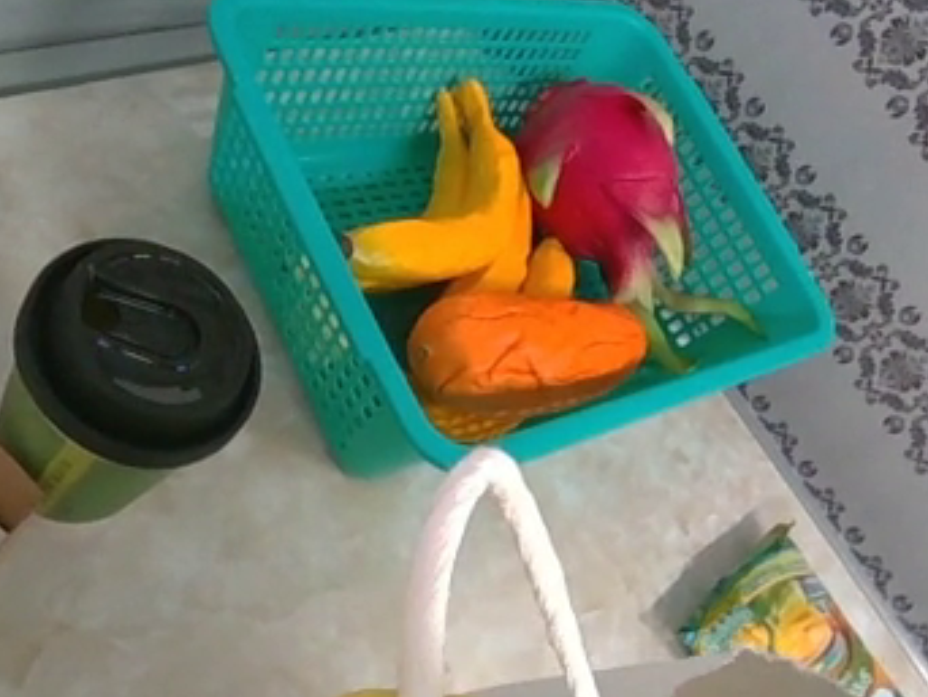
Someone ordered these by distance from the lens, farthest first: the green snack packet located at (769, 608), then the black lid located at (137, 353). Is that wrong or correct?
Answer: correct
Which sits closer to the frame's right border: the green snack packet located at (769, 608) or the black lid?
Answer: the green snack packet
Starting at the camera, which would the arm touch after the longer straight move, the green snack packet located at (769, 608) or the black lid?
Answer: the green snack packet
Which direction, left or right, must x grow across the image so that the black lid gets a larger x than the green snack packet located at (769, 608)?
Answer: left
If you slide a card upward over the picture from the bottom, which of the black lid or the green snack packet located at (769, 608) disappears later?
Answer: the black lid
